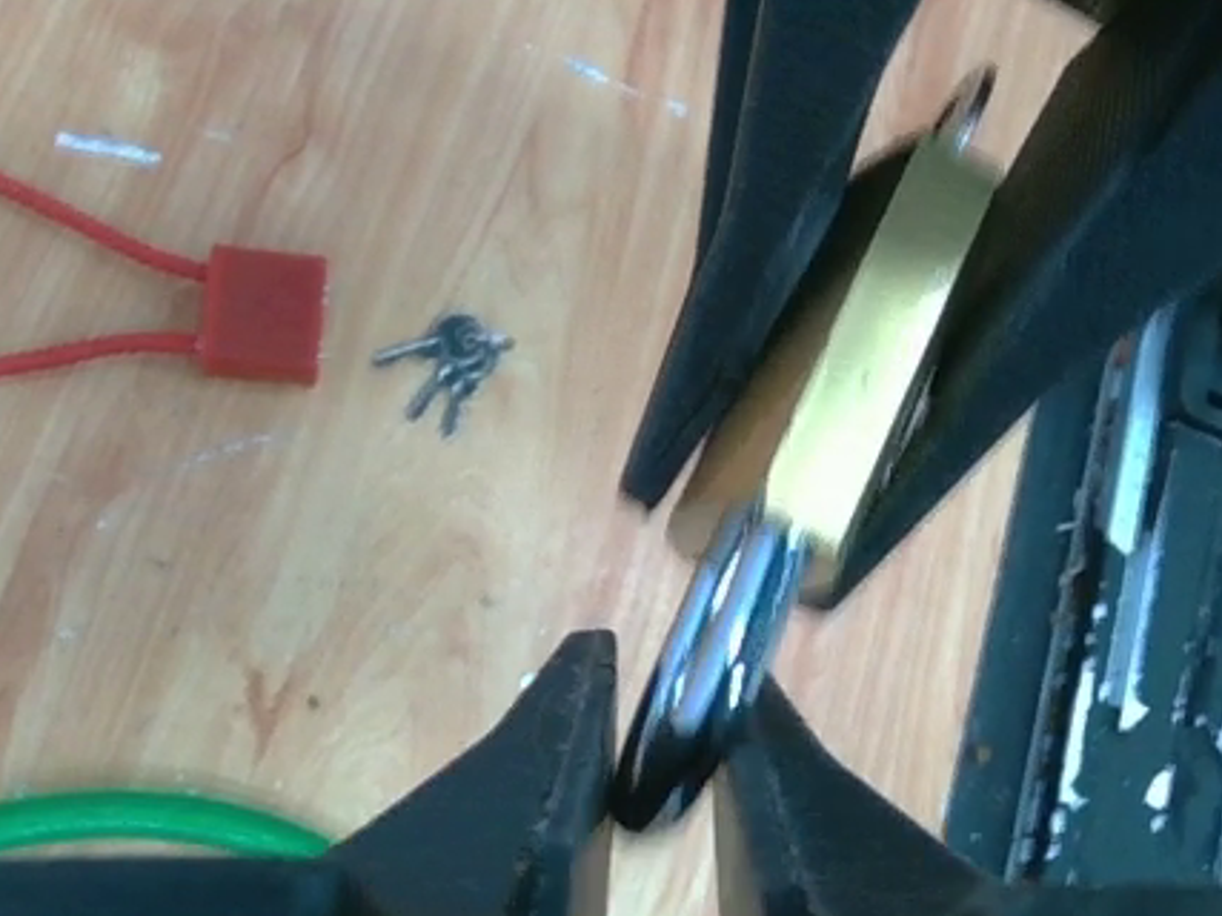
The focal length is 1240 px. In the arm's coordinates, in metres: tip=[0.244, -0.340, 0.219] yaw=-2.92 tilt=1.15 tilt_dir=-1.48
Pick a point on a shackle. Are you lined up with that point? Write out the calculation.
Shackle: at (711, 645)
Where the gripper would land if lowered straight down: (665, 667)
Gap right in the picture: about -0.006 m (measured in the arm's xy plane; from this camera angle, the point appears right of the landing spot)
Gap up in the picture: about -0.003 m
Picture right, in the arm's axes = (cos(yaw), sin(yaw)) = (cos(-2.92), sin(-2.92)) = (-0.976, -0.220)
Picture up, in the arm's axes = (-sin(yaw), cos(yaw)) = (0.220, -0.976)
Move = gap right * picture right + gap up * picture up = -0.006 * (-0.976, -0.220) + (-0.003) * (0.220, -0.976) = (0.005, 0.004) m
Target = tip + move = (0.244, -0.340) + (0.005, 0.004) = (0.249, -0.336) m
Length of the move = sqrt(0.005^2 + 0.004^2) = 0.006 m
Lined up (within 0.02 m)? 0.006 < 0.02, so yes
